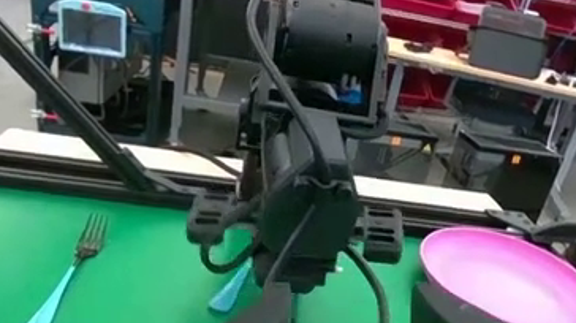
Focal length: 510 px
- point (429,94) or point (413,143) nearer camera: Point (413,143)
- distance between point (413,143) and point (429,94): 155 centimetres
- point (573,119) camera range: 331 centimetres
